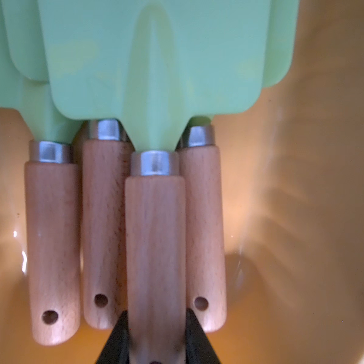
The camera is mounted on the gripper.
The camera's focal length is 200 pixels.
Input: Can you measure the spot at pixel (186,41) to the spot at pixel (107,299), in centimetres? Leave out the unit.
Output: 10.3
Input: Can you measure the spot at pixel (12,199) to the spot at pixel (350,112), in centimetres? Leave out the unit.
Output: 15.3
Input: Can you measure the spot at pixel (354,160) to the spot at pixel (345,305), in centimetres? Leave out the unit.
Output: 4.6
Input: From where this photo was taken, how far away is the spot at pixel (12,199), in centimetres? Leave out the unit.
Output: 9.8
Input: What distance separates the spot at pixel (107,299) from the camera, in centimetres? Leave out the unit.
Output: 8.8
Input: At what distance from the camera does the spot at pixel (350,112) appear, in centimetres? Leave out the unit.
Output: 7.9
